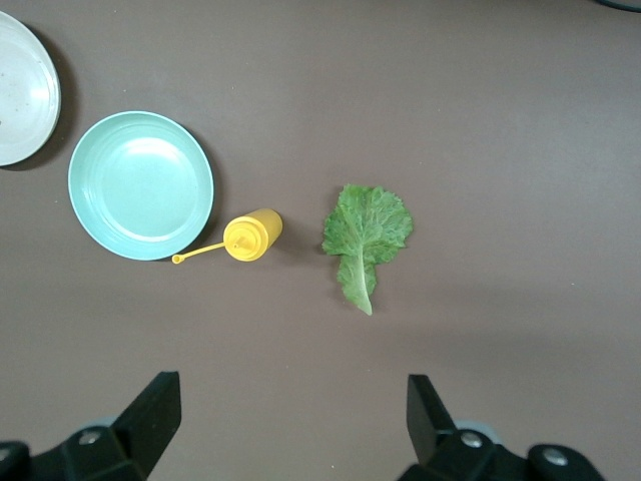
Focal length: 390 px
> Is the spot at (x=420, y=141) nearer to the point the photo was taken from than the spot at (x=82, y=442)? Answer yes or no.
no
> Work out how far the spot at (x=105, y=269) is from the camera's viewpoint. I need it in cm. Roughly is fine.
56
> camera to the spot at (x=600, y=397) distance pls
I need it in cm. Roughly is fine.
56
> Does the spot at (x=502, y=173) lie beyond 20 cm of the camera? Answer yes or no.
yes
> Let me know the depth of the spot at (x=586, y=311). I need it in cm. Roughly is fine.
55
